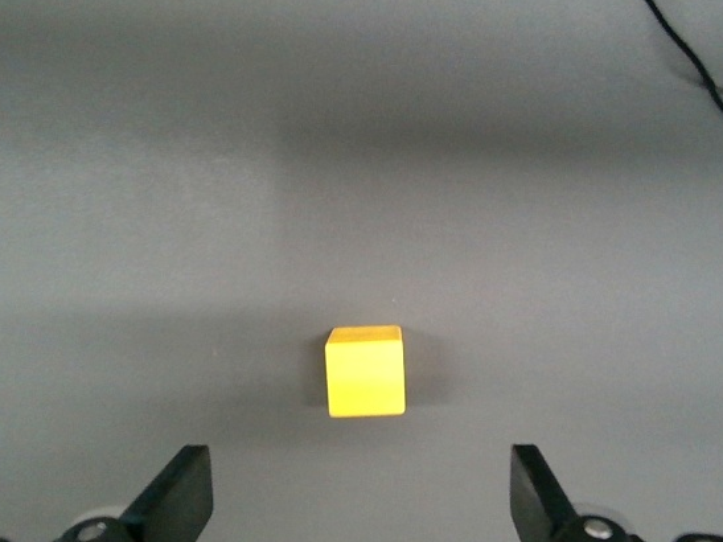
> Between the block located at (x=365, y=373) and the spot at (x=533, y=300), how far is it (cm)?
13.8 cm
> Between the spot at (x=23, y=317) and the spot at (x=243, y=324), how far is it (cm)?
16.3 cm
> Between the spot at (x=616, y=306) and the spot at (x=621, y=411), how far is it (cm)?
8.2 cm
